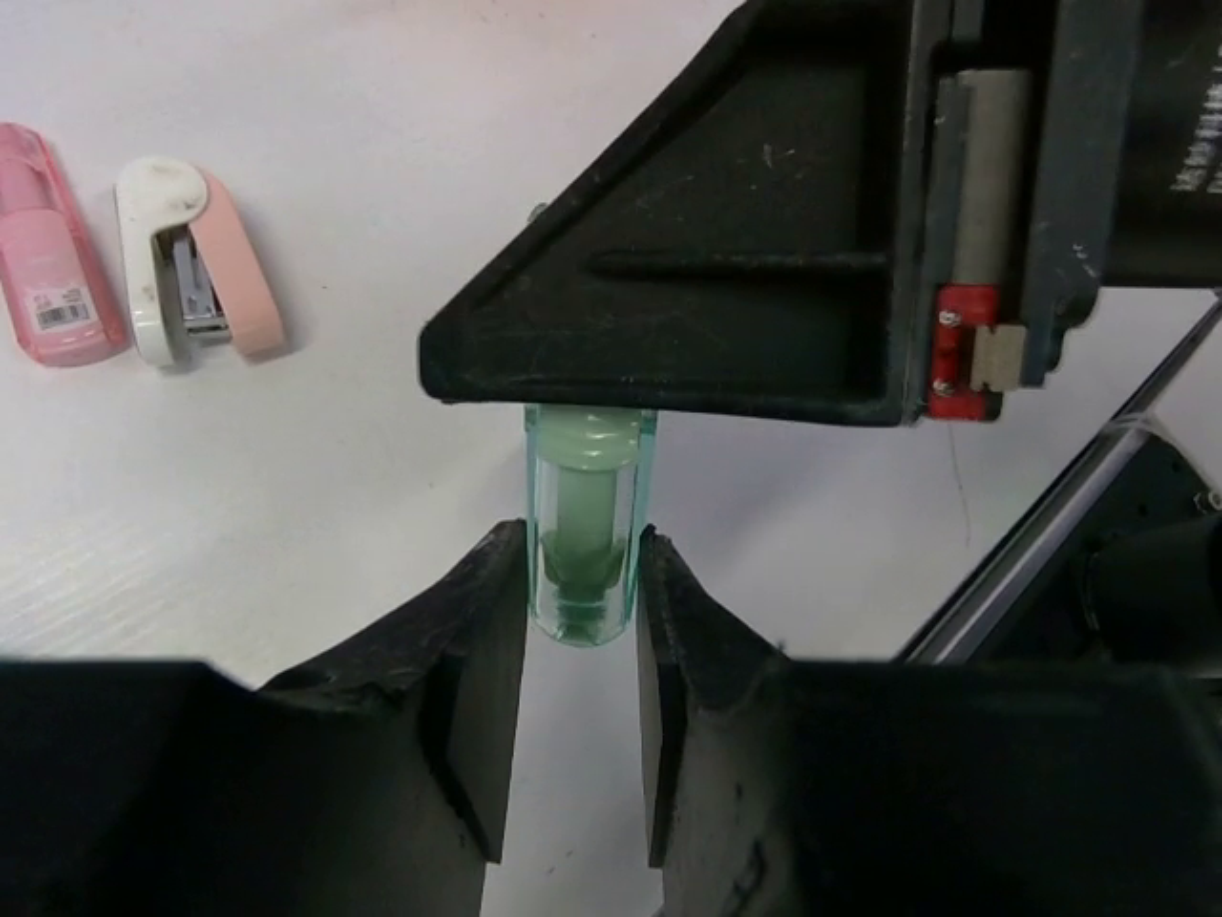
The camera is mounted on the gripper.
Input: So how long's the small pink-and-white stapler at column 197, row 285, in m?
Output: 0.058 m, roughly.
Input: What's the distance to the small pink-and-white stapler at column 197, row 285 from the camera position, in m?
Output: About 0.234 m from the camera.
